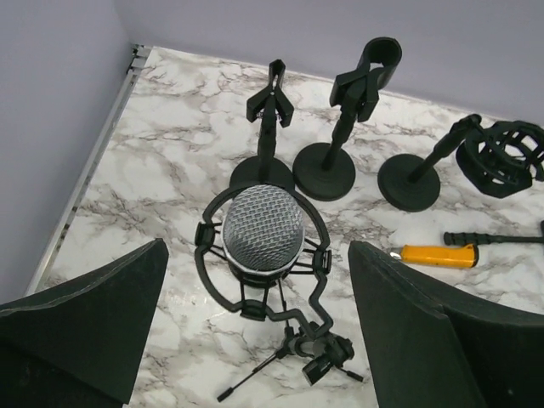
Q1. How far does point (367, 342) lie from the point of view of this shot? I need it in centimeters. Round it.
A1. Its depth is about 12 cm.

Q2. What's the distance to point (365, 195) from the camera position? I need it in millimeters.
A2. 577 mm, roughly.

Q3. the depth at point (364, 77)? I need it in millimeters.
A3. About 367 mm from the camera.

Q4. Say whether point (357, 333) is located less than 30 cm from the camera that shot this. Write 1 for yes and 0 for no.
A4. 0

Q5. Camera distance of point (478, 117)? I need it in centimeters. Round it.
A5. It's about 42 cm away.

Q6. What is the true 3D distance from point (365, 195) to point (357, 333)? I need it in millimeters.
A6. Straight line: 228 mm.

